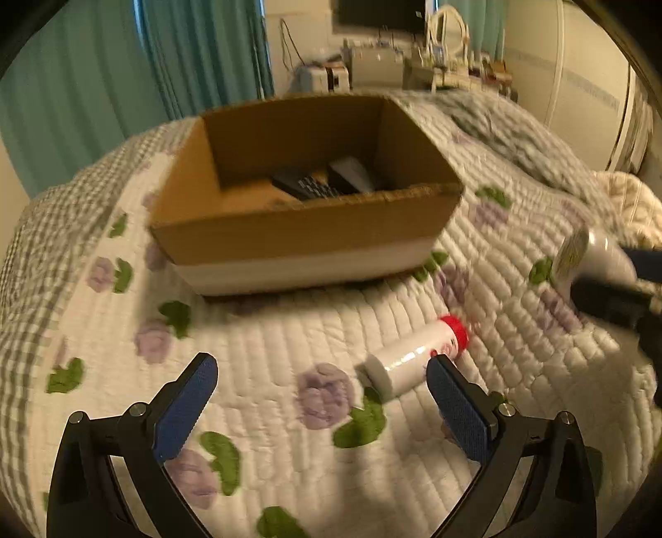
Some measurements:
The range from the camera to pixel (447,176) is 16.4 centimeters.
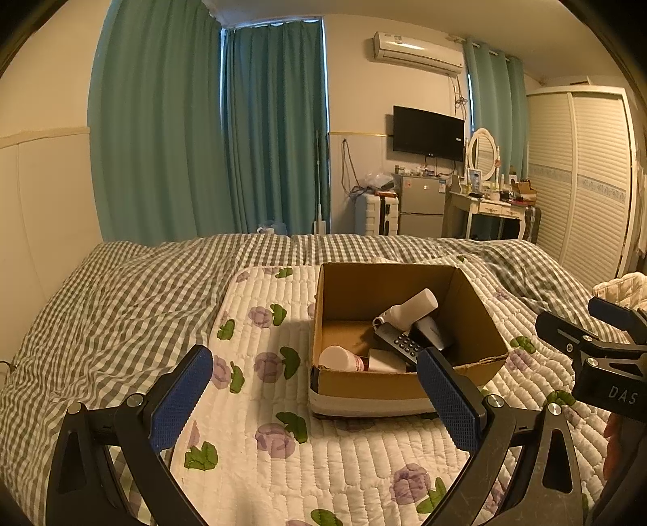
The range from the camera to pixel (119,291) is 33.3 centimeters.
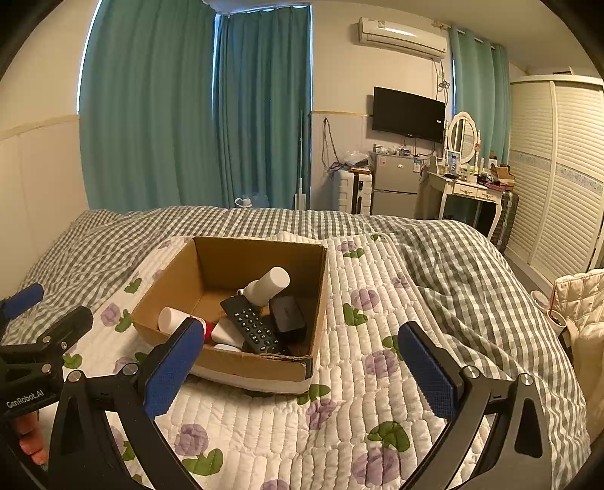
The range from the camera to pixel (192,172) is 166.1 centimeters.
